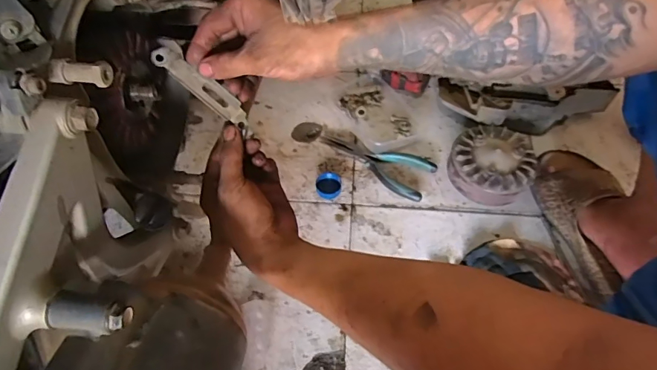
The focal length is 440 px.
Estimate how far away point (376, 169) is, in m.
0.699
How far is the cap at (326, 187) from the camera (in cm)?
68.4
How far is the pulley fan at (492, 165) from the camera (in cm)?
68.3
